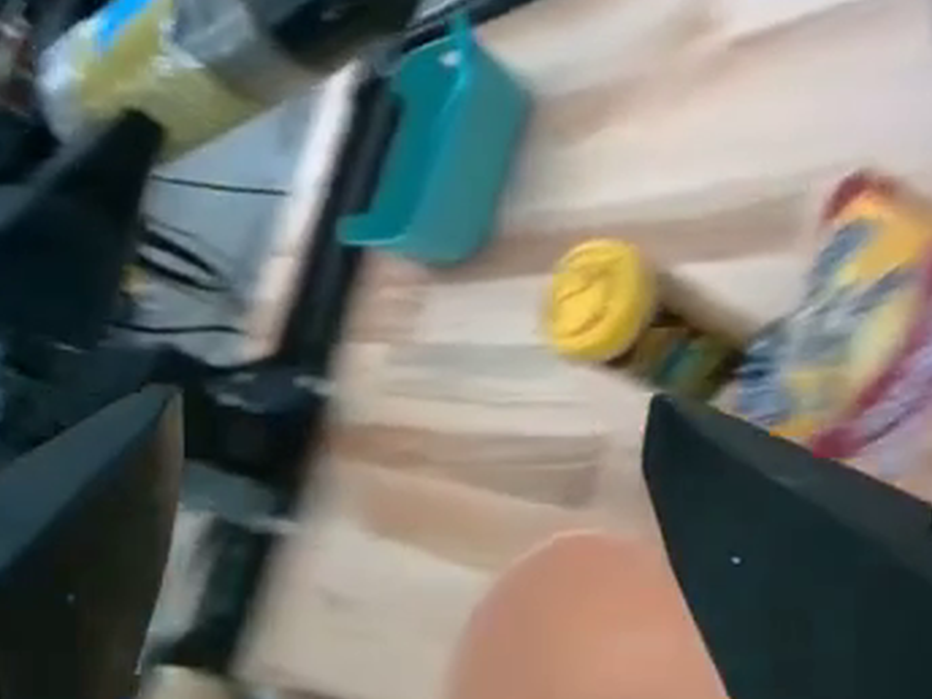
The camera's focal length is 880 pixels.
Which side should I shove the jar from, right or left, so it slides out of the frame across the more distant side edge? left
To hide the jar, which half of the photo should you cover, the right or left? left
